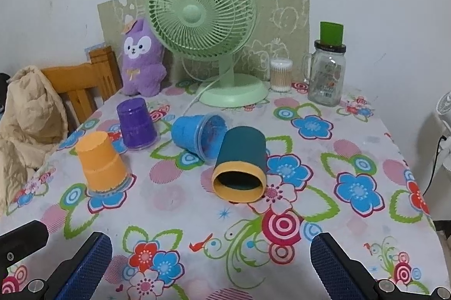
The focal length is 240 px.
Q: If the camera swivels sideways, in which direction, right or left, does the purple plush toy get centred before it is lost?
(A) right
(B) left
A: (B)
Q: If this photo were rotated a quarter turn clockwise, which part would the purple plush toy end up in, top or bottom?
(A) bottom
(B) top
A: (B)
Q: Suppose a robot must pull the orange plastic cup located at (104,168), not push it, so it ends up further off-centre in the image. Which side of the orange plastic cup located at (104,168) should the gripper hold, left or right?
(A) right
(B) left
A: (B)
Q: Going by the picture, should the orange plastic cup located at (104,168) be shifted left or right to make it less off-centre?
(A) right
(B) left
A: (A)
